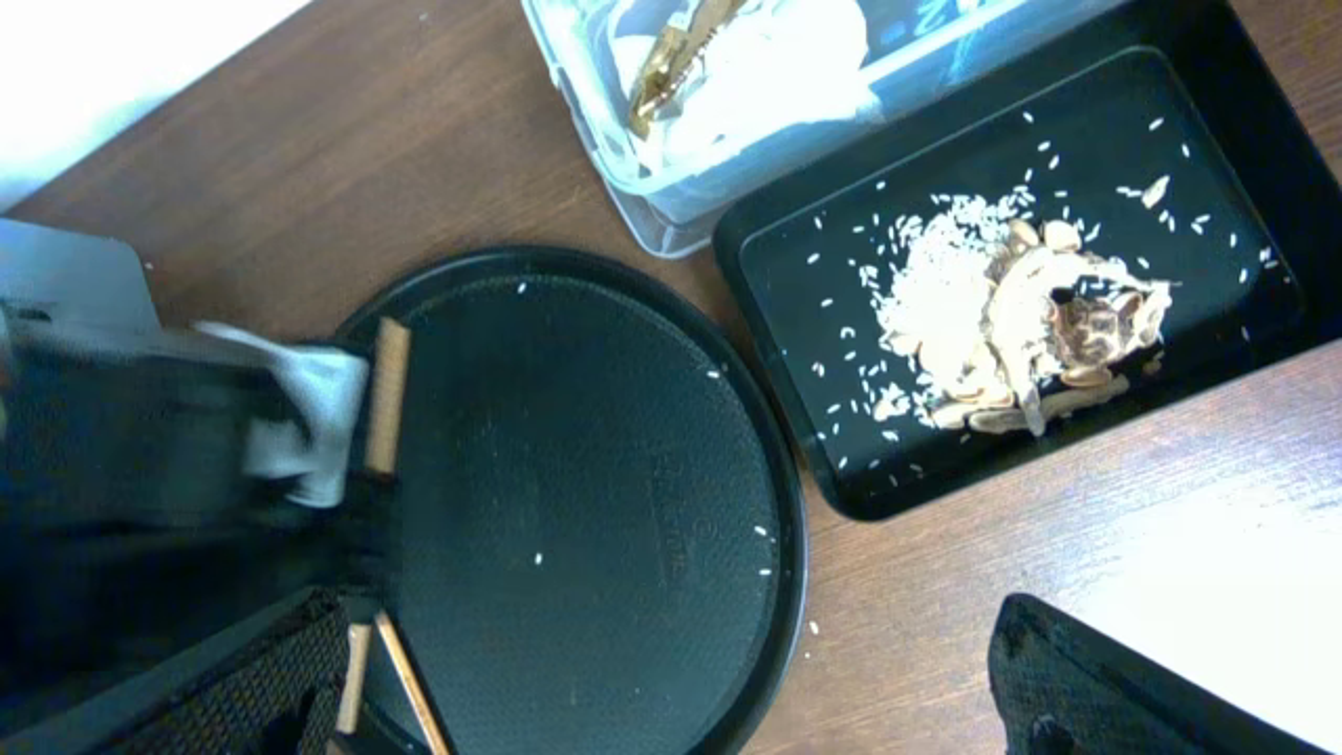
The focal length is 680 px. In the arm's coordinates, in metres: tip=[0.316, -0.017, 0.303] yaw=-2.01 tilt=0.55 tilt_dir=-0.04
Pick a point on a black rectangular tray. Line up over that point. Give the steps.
Black rectangular tray: at (1162, 61)
Spot straight below the gripper: (792, 478)
Gap right in the picture: about 0.198 m
Gap up in the picture: about 0.225 m
Picture right, in the arm's axes = (cos(yaw), sin(yaw)) = (cos(-2.01), sin(-2.01)) = (-0.425, -0.905)
Picture up, in the arm's axes = (-sin(yaw), cos(yaw)) = (0.905, -0.425)
Move = gap right * picture right + gap up * picture up = 0.198 * (-0.425, -0.905) + 0.225 * (0.905, -0.425) = (0.119, -0.275) m
Target = tip + move = (0.316, -0.017) + (0.119, -0.275) = (0.435, -0.292) m
Length of the move = sqrt(0.119^2 + (-0.275)^2) = 0.300 m
Lined up to begin with (within 0.02 m)? 0.300 >= 0.02, so no
